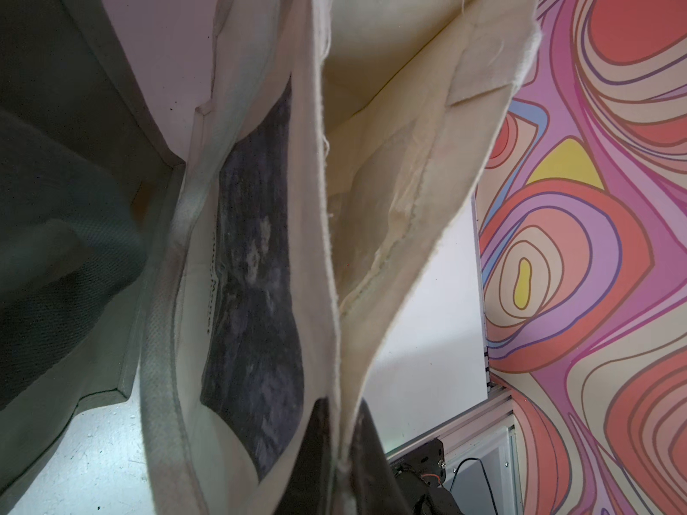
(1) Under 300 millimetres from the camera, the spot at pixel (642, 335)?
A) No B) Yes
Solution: A
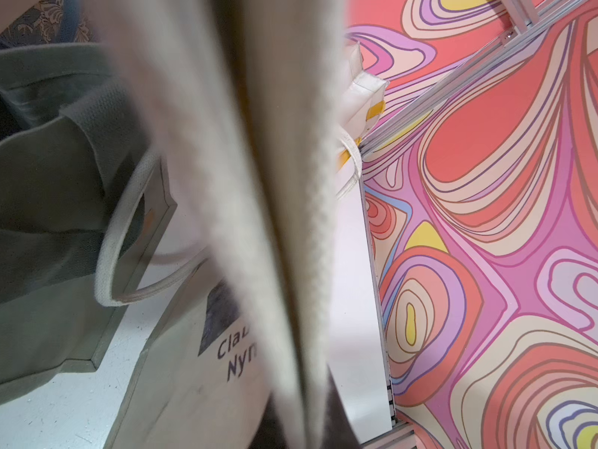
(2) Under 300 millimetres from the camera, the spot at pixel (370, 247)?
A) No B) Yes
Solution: A
